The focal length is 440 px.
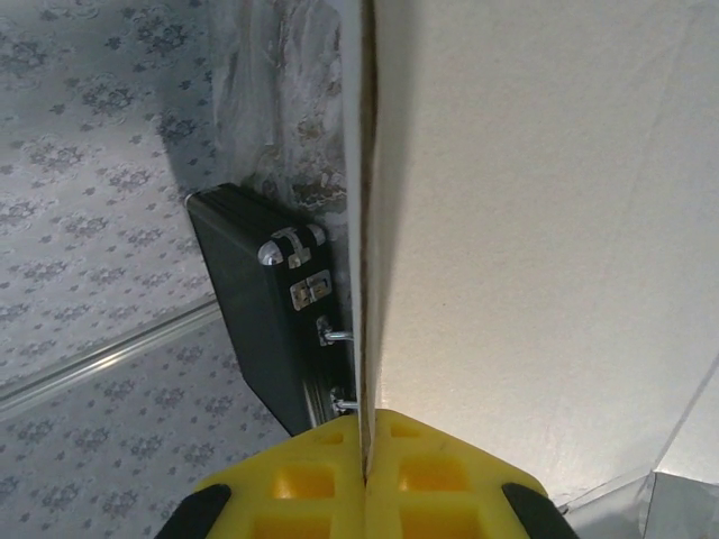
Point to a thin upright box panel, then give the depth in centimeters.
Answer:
[540, 225], 9.9 centimeters

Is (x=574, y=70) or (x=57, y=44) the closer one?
(x=574, y=70)

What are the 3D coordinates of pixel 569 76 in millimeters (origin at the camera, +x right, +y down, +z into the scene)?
(40, -38, 85)

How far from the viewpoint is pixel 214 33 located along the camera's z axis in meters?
0.419

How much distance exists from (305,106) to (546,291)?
0.288 metres

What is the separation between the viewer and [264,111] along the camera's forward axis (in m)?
0.403

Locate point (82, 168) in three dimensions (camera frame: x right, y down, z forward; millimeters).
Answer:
(-319, -116, 497)

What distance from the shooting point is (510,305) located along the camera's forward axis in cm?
10.9

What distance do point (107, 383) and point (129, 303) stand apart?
15.8 centimetres

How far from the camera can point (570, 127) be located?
0.089 m

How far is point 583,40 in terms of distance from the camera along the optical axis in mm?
82

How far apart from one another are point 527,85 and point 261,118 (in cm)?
36.9

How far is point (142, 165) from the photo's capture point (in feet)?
1.785

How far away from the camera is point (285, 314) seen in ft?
1.296

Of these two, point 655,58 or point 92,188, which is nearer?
point 655,58

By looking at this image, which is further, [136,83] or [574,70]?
[136,83]

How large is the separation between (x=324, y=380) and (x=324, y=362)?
0.023 metres

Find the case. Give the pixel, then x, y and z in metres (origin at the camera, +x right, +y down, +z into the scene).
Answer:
(265,303), at (-0.089, 0.031, 0.408)

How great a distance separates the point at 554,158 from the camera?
3.63 inches
